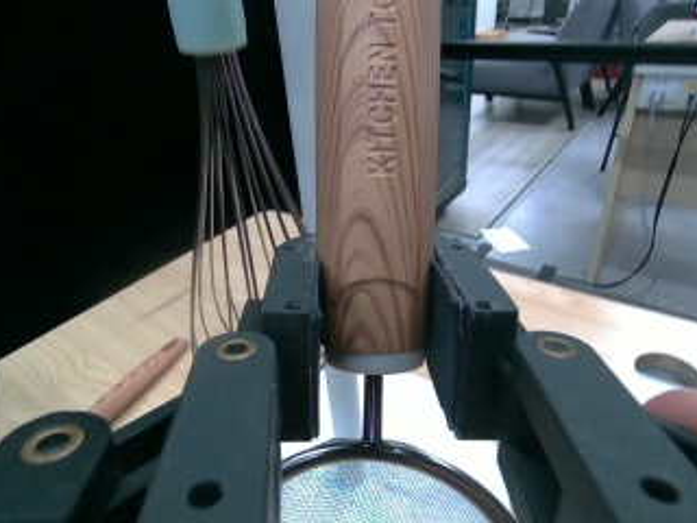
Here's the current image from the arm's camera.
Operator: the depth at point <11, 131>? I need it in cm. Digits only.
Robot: 96.7
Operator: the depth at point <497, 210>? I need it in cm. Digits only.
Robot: 213.8
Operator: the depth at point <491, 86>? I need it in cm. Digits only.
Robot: 292.1
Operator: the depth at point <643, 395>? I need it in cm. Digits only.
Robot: 38.5
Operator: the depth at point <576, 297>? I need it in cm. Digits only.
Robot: 49.9
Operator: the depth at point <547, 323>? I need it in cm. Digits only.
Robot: 46.9
